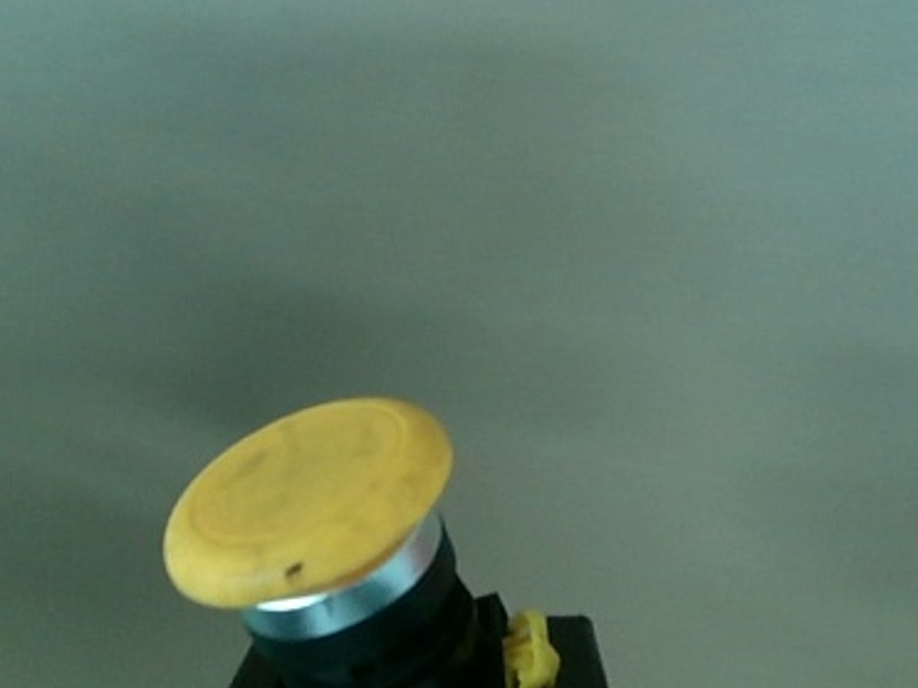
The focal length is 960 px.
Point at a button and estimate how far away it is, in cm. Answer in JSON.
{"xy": [313, 516], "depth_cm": 12.2}
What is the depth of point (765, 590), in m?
0.322
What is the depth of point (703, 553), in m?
0.322
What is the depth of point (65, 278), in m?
0.336
